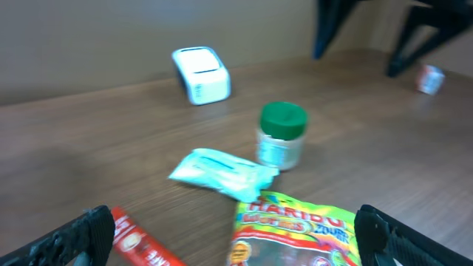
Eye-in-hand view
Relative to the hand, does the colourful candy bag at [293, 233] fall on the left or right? Hmm, right.
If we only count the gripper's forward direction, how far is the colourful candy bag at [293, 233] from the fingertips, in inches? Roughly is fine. 4 in from the fingertips.
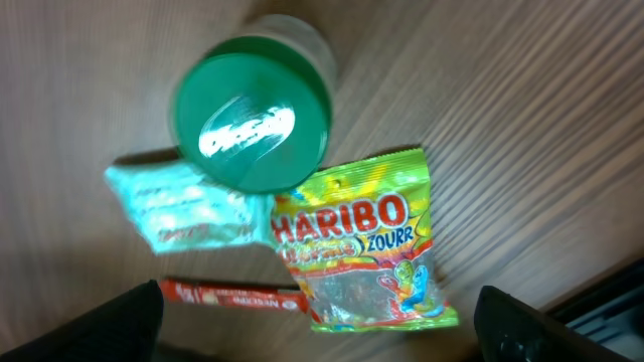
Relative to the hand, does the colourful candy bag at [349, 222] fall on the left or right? Hmm, right.
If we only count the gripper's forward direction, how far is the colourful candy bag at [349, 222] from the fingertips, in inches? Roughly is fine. 5 in from the fingertips.
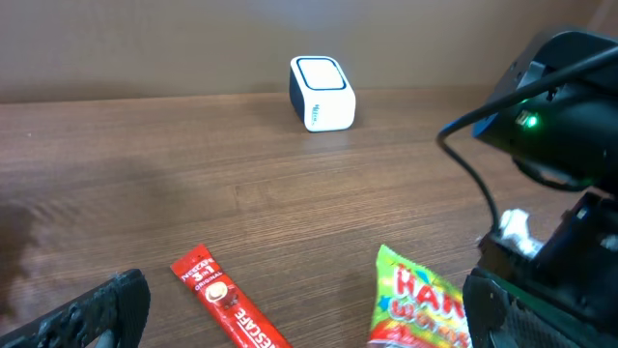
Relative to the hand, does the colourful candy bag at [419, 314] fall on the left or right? Hmm, right.
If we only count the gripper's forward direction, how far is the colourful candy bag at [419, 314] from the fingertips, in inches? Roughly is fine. 4 in from the fingertips.
